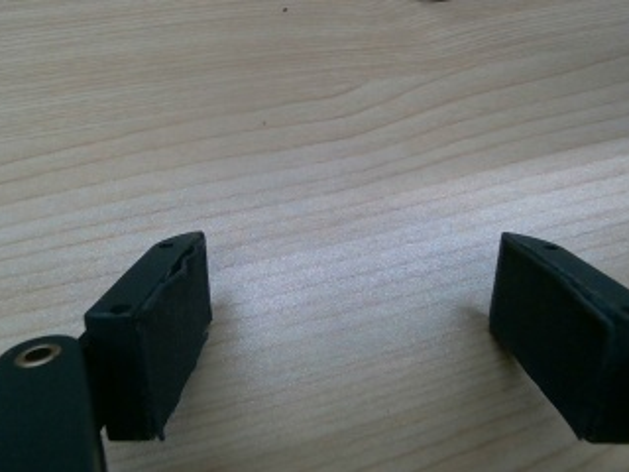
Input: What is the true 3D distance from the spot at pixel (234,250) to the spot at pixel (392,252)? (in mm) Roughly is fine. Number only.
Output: 43
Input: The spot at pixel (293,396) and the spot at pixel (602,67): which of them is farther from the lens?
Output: spot at pixel (602,67)
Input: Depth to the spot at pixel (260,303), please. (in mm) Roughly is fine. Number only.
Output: 109
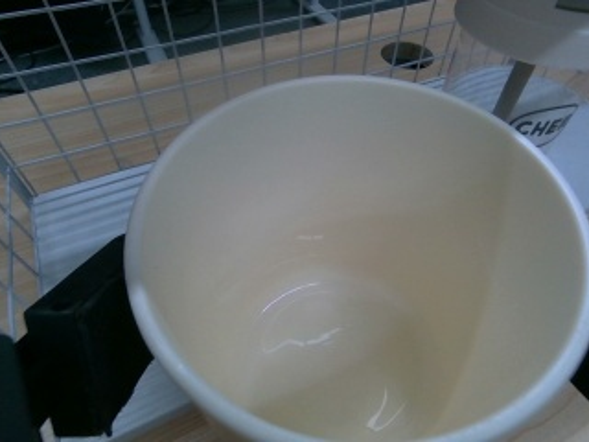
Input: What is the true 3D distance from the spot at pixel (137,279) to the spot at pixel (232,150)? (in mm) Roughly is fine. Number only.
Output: 40
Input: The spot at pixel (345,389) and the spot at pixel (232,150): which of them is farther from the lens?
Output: spot at pixel (345,389)
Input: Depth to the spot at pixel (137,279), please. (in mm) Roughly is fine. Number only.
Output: 65
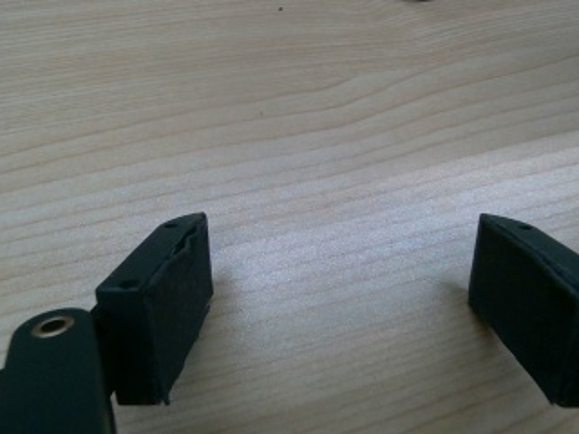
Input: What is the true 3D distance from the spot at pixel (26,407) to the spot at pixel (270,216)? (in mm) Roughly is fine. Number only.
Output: 79
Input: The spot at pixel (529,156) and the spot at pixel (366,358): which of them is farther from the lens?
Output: spot at pixel (529,156)
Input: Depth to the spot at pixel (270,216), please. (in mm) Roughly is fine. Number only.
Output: 119
